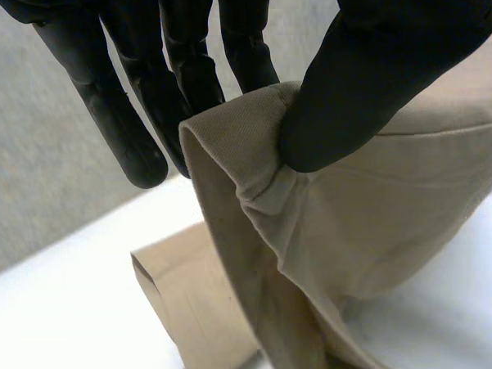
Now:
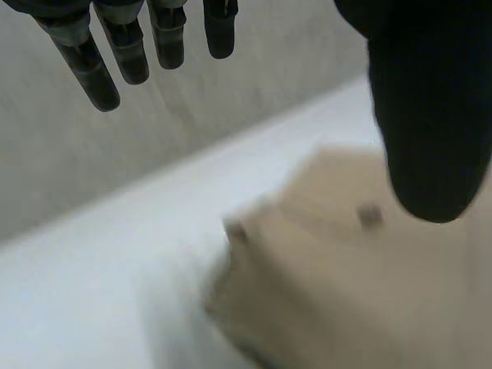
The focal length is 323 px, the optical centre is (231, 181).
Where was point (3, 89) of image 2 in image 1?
[13, 144]
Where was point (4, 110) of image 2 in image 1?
[14, 160]
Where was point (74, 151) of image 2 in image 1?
[71, 189]
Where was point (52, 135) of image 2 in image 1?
[53, 177]
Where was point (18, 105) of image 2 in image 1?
[25, 156]
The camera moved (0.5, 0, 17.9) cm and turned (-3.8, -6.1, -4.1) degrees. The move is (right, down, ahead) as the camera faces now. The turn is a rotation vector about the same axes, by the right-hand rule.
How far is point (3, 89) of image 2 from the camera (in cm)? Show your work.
Same point in image 1: (13, 144)
Lens distortion: small
Corrected for the turn = (13, 144) rotated by (3.8, 6.1, 4.1) degrees = (62, 112)
Shift in x = 62 - 3 = 59 px
Pixels from centre = 62 - 231 = -169 px
Depth = (focal length × move right - pixels from centre × move ahead) / shift = (323 × 0.5 - (-169) × 17.9) / 59 = (161.5 - (-3025.1)) / 59 = 3186.6 / 59 = 54.0 cm
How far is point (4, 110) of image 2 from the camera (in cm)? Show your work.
Same point in image 1: (14, 160)
Lens distortion: small
Corrected for the turn = (14, 160) rotated by (3.8, 6.1, 4.1) degrees = (62, 127)
Shift in x = 62 - 4 = 58 px
Pixels from centre = 62 - 231 = -169 px
Depth = (focal length × move right - pixels from centre × move ahead) / shift = (323 × 0.5 - (-169) × 17.9) / 58 = (161.5 - (-3025.1)) / 58 = 3186.6 / 58 = 54.9 cm
